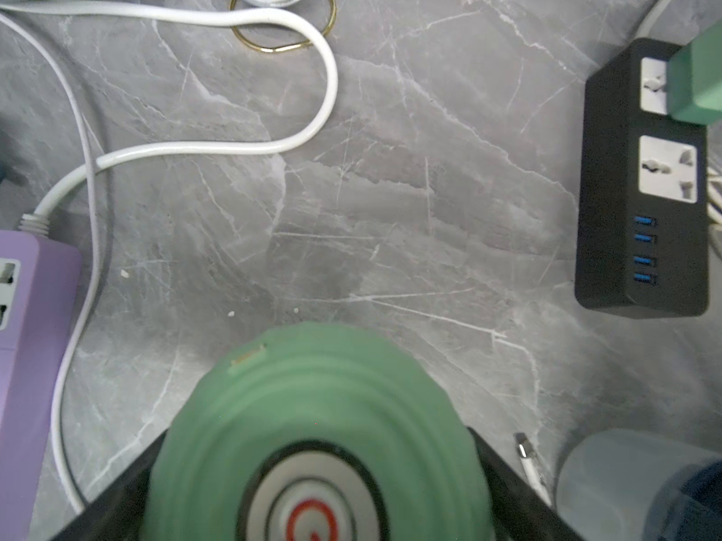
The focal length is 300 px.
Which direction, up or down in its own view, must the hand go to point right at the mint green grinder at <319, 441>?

up

